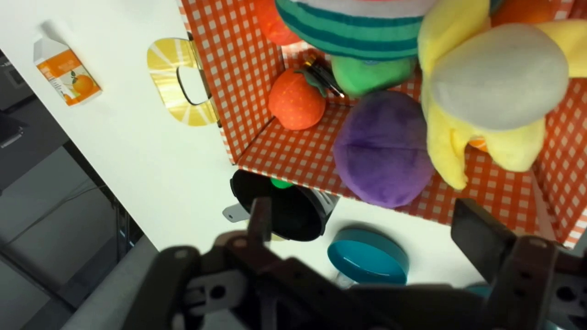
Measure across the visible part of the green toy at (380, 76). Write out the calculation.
Actual size ≈ 5.3 cm
Endpoints: (334, 75), (408, 78)
Size in pixels = √((408 - 334)² + (78 - 75)²) = 74 px
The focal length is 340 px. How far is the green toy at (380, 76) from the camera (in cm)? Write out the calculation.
Depth = focal length × actual size / size in pixels = 340 × 5.3 / 74 = 24.4 cm
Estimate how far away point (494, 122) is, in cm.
15.5
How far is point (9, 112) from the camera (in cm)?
210.2
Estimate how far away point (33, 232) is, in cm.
260.5
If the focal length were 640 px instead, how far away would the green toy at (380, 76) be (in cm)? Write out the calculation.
Depth = focal length × actual size / size in pixels = 640 × 5.3 / 74 = 45.8 cm
